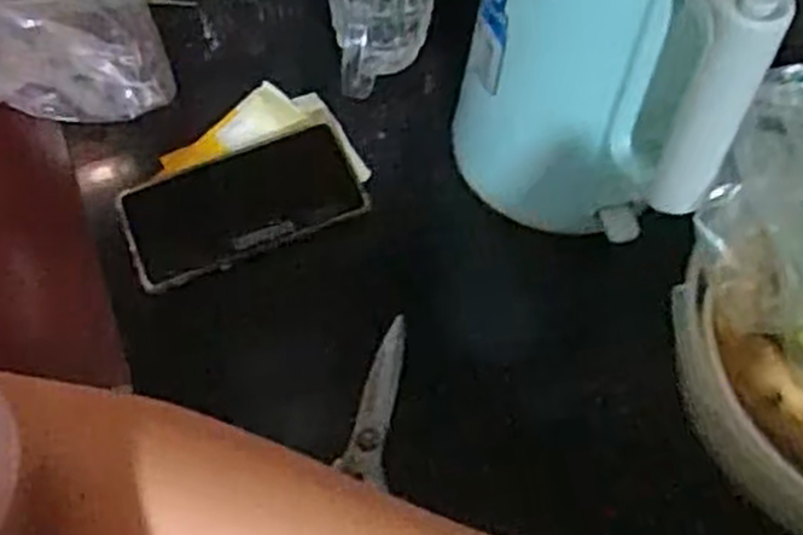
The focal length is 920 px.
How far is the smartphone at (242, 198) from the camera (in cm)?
62.7
